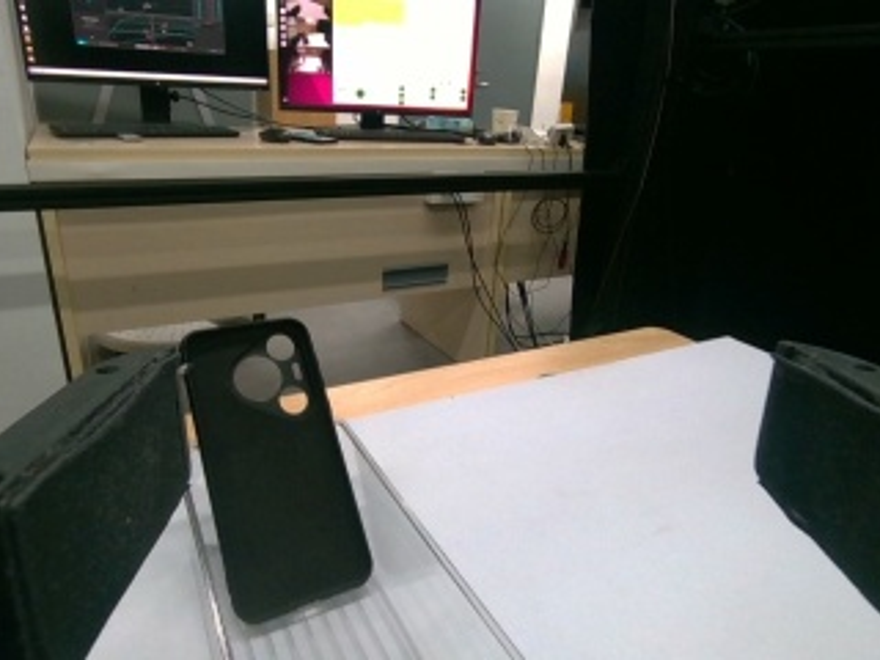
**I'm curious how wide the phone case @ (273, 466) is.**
To grasp the phone case @ (273, 466), the gripper must open about 7.6 cm.

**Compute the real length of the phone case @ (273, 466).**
The maximum extent of the phone case @ (273, 466) is roughly 16.4 cm.

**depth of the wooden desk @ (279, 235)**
The distance from the camera to the wooden desk @ (279, 235) comes out to 149.7 cm.

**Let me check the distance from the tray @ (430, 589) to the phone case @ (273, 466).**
The tray @ (430, 589) and the phone case @ (273, 466) sit about 11.8 cm from each other.

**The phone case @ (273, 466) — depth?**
From the lens, the phone case @ (273, 466) is about 34.3 cm away.

